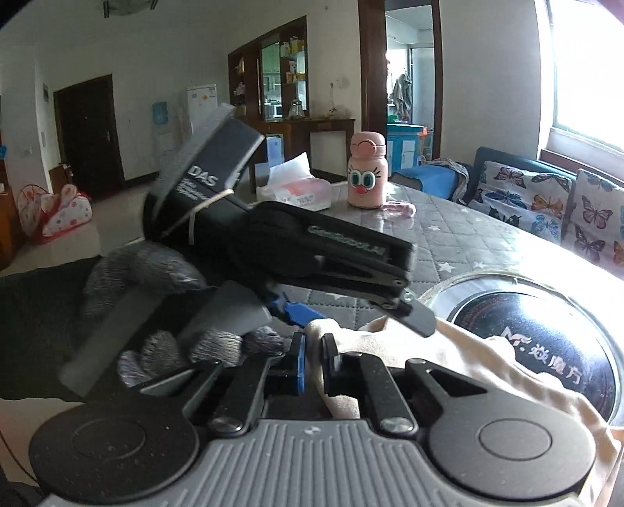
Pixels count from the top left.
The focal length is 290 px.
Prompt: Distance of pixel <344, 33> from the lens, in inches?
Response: Maybe 86.1 inches.

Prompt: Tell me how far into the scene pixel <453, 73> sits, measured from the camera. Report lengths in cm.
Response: That's 160.9 centimeters.

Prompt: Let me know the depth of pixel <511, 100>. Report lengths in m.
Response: Its depth is about 1.368 meters.

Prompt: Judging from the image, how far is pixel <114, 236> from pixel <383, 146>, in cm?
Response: Close to 291.6 centimeters.

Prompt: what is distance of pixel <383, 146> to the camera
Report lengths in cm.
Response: That's 53.3 centimeters.

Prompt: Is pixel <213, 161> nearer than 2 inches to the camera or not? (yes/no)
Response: no

